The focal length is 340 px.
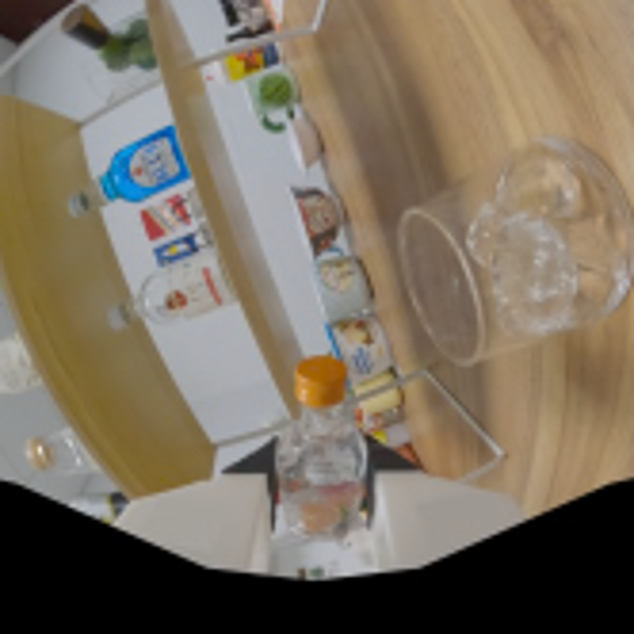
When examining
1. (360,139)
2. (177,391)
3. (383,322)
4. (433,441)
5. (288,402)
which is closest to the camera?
(288,402)

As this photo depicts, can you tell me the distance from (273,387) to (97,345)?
1.913 m

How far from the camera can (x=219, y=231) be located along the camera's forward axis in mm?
166

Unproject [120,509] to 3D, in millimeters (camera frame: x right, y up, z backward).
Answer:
(-198, -206, -253)

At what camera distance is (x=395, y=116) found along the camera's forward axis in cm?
24.0

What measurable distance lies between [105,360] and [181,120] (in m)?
0.228

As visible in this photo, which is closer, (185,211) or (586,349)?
(586,349)

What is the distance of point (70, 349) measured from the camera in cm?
21.7

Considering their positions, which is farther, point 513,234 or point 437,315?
point 437,315

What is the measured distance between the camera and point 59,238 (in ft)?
0.759

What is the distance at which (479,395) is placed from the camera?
0.296 metres

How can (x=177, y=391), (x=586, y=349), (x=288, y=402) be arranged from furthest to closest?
(x=177, y=391) > (x=288, y=402) > (x=586, y=349)

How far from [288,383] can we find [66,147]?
34.7cm

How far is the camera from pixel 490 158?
6.07 inches

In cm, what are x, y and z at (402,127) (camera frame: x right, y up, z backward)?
(7.3, 15.5, -23.9)

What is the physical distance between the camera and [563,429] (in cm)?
16.4

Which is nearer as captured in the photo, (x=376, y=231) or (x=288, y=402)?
(x=288, y=402)

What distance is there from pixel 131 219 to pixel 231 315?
89.6 cm

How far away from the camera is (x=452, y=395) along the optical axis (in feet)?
1.230

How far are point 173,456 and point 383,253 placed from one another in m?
0.371

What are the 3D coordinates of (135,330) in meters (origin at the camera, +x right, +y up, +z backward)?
(-0.208, -0.020, -0.345)

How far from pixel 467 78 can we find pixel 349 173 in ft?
1.089

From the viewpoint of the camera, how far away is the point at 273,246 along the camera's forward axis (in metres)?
1.976
